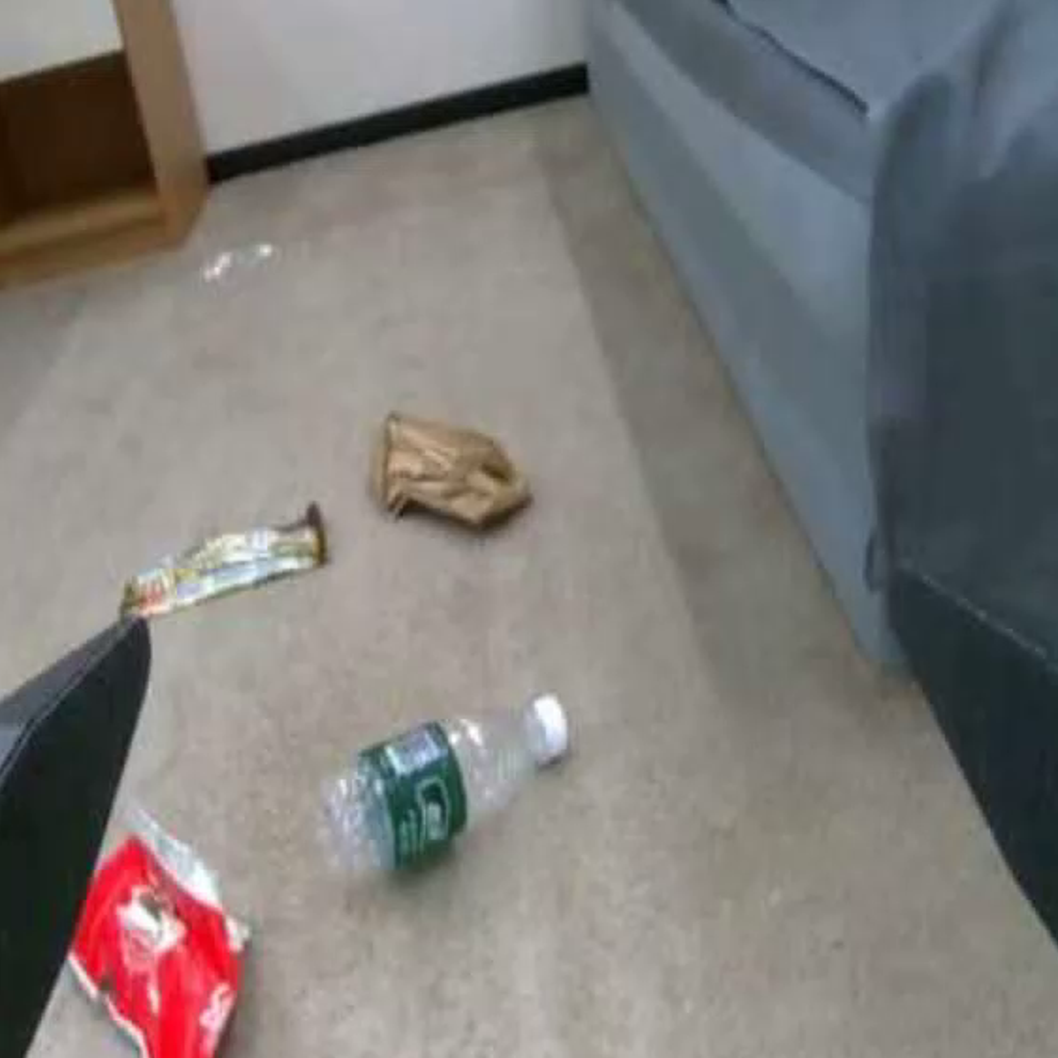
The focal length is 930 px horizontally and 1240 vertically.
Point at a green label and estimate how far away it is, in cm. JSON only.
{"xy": [413, 765], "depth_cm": 59.0}
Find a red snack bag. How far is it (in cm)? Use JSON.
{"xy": [157, 944], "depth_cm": 55.9}
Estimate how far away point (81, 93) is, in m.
1.82
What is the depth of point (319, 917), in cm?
60.7
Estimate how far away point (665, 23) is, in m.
0.96
